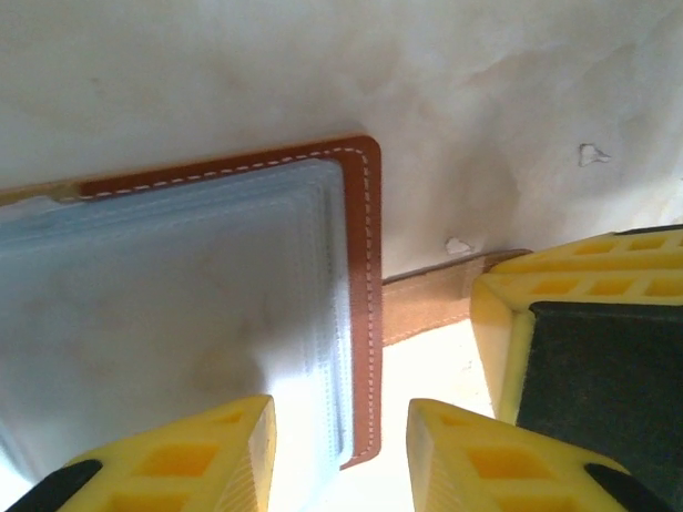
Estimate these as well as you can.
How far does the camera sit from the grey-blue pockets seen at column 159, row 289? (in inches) 2.9 inches
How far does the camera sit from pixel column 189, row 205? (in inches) 2.8 inches
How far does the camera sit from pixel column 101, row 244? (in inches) 2.6 inches
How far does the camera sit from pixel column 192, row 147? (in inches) 3.2 inches
